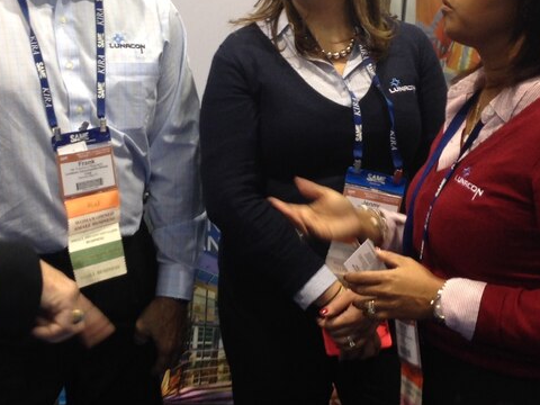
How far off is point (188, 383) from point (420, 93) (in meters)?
1.66

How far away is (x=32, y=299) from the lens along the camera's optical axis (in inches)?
46.9

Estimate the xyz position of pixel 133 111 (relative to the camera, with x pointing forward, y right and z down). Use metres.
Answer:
(1.79, -0.30, -0.20)

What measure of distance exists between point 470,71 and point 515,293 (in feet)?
1.47

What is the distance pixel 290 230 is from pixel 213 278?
1223 mm

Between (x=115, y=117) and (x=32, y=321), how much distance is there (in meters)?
0.68

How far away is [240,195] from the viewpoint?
1765 mm

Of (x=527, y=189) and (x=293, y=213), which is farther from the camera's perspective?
(x=293, y=213)

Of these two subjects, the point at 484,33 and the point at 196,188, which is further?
the point at 196,188

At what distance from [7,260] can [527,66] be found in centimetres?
84

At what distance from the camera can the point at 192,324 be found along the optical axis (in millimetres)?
3068

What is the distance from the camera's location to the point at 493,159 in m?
1.27

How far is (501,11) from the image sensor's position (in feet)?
4.29

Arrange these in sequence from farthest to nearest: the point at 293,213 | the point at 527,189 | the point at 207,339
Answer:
the point at 207,339 → the point at 293,213 → the point at 527,189

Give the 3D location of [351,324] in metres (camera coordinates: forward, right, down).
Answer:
(1.72, 0.16, 0.24)

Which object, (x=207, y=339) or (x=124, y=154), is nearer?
(x=124, y=154)

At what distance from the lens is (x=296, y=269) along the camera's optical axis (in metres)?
1.73

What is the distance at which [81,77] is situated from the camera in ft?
5.71

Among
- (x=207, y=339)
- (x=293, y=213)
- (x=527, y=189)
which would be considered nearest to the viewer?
(x=527, y=189)

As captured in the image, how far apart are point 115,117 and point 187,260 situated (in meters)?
0.37

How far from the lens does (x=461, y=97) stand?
1.51 meters

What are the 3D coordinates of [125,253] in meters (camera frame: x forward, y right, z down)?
(1.81, -0.31, 0.11)

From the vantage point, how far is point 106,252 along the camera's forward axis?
1.74 metres
